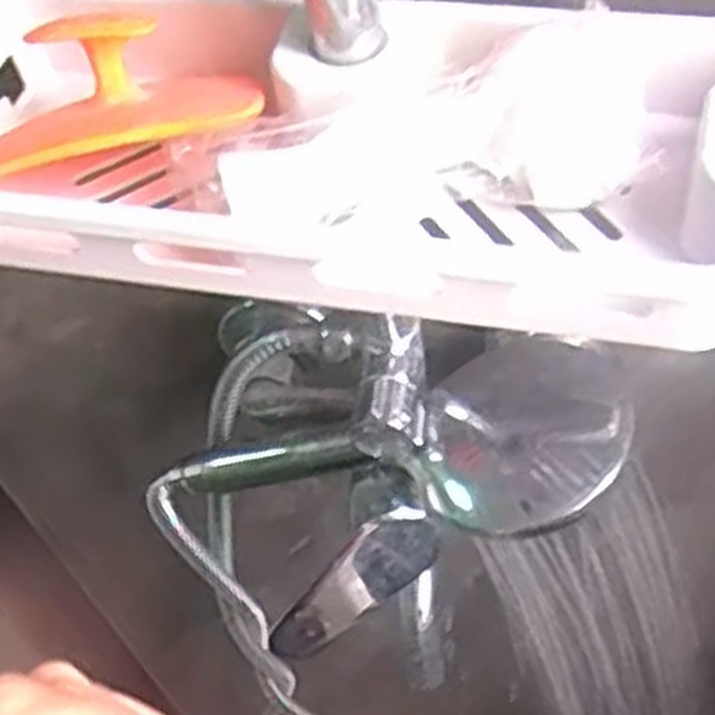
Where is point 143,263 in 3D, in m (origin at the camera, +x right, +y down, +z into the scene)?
(-0.069, -0.030, 0.342)

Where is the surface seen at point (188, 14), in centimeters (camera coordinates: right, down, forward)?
(-6.2, -12.6, 39.2)

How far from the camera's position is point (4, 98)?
0.406m

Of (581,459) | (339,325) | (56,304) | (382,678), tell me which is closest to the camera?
(581,459)

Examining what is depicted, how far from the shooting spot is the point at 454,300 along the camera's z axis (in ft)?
1.041

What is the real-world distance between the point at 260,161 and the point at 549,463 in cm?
18.8

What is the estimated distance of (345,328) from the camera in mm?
481

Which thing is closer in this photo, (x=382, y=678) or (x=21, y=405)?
(x=21, y=405)

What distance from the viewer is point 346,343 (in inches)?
18.75

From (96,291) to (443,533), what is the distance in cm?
26.1

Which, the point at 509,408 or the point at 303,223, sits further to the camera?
the point at 509,408

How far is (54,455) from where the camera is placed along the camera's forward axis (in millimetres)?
759

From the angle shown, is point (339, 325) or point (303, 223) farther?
point (339, 325)

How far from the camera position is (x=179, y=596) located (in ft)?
3.150

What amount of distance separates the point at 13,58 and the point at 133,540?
0.515m

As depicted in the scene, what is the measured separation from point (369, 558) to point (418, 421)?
2.73 inches

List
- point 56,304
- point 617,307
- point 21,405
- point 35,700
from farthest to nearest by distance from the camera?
point 21,405 > point 56,304 > point 617,307 > point 35,700

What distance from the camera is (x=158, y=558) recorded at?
35.03 inches

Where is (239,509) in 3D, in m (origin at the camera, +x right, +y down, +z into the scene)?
(-0.087, 0.112, 0.770)

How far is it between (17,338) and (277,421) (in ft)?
0.674

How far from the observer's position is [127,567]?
2.890ft

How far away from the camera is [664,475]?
0.641m

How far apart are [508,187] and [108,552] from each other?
2.026 feet
